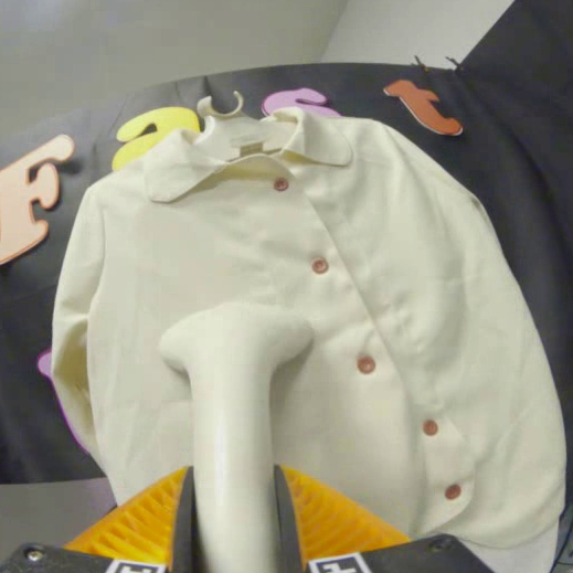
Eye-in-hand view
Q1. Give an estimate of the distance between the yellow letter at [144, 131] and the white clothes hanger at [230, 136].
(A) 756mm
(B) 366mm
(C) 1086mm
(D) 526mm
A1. D

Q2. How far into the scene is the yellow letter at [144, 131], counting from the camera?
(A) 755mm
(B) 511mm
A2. A

